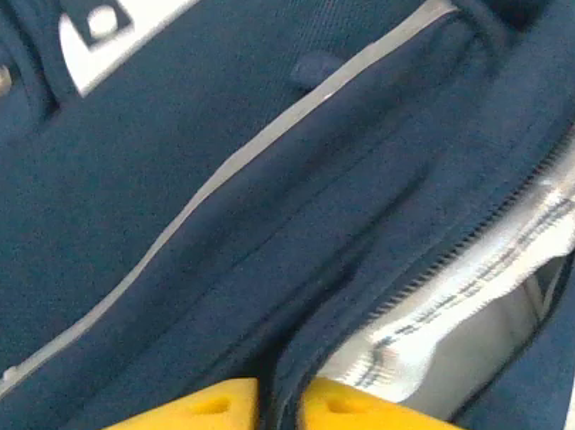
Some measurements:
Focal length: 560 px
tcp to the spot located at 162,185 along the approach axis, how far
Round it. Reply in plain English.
Ignoring sideways offset, the spot located at 162,185 is ahead of the fingertips along the gripper's axis by 6 in.

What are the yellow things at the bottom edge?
Probably the gripper's fingers

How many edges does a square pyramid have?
Eight edges

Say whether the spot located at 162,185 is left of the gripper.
yes

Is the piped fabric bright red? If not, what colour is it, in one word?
Navy

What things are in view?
Navy fabric with pale piping and a zipper, some white material, and yellow gripper fingers.

